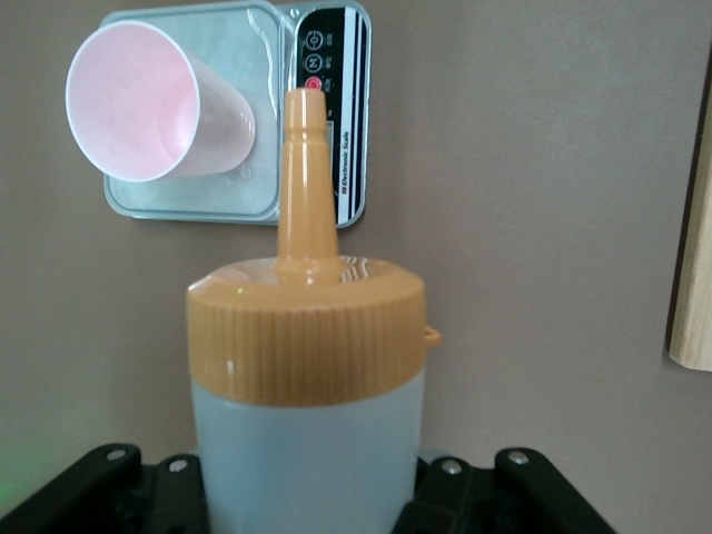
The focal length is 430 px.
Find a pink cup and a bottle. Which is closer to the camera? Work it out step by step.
Pink cup: pixel (151, 114), depth ~ 26.7 cm
Bottle: pixel (307, 338), depth ~ 7.2 cm
Depths: 7.2 < 26.7
Closer to the camera: bottle
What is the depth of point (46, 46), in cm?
36.2
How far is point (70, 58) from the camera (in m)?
0.358
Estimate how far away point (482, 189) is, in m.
0.292
